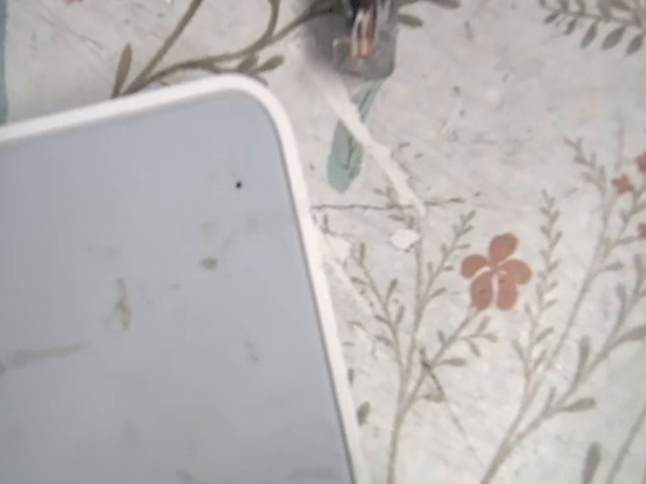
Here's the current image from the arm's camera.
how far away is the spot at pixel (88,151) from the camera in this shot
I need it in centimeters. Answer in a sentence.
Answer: The distance between the camera and the spot at pixel (88,151) comes out to 8.8 centimetres.
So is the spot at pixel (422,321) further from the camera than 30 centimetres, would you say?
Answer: no
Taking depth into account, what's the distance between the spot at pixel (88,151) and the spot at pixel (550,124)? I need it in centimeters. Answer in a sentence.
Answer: The spot at pixel (550,124) lies at a distance from the spot at pixel (88,151) of about 9.3 centimetres.
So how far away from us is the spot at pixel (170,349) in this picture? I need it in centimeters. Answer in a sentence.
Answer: The camera is separated from the spot at pixel (170,349) by 8.8 centimetres.
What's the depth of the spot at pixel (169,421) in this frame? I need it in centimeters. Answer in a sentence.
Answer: From the lens, the spot at pixel (169,421) is about 8.7 centimetres away.
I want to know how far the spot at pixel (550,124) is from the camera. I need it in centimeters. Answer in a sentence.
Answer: Measured from the camera, the spot at pixel (550,124) is 13.0 centimetres away.
